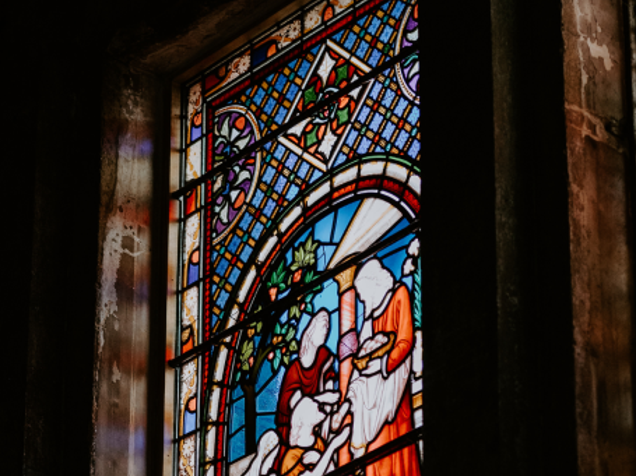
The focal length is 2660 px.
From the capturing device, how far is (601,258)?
7069 millimetres

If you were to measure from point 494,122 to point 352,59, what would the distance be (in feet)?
6.28

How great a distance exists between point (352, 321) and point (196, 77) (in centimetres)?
199

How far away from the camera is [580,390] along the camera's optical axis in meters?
6.71

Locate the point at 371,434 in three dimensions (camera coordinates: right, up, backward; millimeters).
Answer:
(161, -597, -8053)

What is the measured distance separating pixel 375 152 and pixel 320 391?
2.69 feet

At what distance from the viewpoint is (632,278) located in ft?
23.4

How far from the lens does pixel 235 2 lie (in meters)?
9.65

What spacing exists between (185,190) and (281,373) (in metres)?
1.27

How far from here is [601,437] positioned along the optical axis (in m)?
6.70

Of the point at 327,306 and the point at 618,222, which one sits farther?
the point at 327,306

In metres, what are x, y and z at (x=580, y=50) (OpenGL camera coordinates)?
(0.73, 0.52, -7.42)

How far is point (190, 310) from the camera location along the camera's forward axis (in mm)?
9386

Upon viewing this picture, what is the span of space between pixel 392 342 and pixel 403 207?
48cm

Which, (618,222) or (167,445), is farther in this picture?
(167,445)

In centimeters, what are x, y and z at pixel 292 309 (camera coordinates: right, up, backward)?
(-8, -24, -879)

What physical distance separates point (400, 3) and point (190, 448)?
1.66 m

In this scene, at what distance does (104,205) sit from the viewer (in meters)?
9.55

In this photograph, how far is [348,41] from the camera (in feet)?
30.0

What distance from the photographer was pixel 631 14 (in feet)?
25.1
